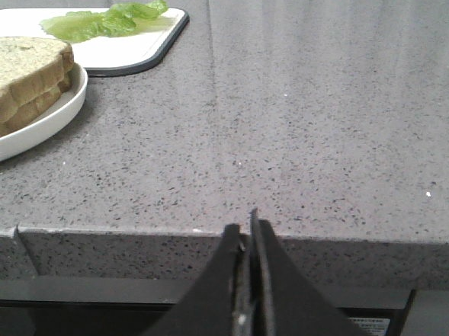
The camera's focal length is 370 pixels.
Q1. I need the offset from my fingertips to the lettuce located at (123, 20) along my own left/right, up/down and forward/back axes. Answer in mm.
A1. left 149mm, then up 56mm, then forward 383mm

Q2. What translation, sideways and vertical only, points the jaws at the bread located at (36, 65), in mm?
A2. left 159mm, then up 29mm

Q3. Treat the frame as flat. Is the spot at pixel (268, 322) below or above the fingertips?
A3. below

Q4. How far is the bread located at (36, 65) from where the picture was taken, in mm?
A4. about 286mm

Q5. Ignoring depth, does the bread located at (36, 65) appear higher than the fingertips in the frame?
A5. yes

